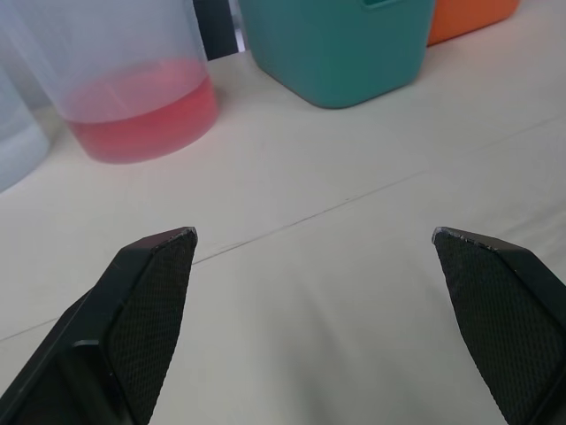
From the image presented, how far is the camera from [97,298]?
62mm

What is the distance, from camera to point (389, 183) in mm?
279

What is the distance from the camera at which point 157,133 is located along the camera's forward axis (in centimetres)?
33.5

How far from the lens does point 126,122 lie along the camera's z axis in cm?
32.0

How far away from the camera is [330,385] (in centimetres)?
17.3

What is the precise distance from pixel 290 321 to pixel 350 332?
0.034 m

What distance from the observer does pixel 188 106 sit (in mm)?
341

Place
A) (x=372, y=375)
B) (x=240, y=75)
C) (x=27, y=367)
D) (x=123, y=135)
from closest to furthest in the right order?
1. (x=27, y=367)
2. (x=372, y=375)
3. (x=123, y=135)
4. (x=240, y=75)

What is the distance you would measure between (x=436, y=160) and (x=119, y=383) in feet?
0.945

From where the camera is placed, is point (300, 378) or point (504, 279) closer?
point (504, 279)

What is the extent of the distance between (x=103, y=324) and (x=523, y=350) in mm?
75

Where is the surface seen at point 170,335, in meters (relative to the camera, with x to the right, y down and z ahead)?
(-0.027, 0.027, 0.080)

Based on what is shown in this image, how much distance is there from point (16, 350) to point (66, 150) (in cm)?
24.2

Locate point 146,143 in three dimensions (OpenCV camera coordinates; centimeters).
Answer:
(-13.6, -7.0, 33.7)

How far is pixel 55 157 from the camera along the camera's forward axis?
37.8 cm

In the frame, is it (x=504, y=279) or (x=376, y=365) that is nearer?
(x=504, y=279)

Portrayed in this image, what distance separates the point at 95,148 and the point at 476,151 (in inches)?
13.89

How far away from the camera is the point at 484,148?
11.61 inches

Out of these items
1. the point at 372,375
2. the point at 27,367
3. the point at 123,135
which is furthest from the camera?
the point at 123,135

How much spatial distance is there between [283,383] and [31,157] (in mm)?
356

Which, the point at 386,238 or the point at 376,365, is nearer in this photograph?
the point at 376,365

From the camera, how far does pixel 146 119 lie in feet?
1.062

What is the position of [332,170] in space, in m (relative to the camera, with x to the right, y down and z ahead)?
(0.040, -0.039, 0.301)
